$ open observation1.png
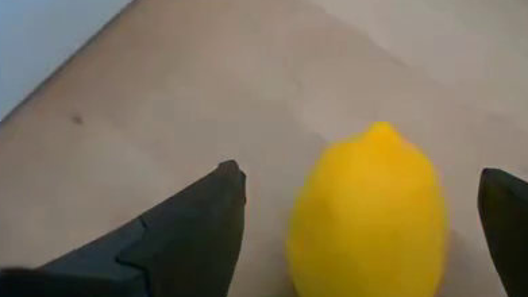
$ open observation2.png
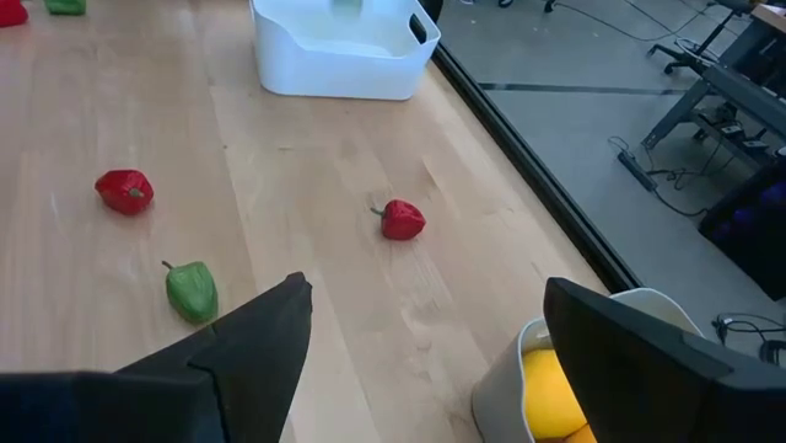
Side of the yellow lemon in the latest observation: right.
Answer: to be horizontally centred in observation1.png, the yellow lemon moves left.
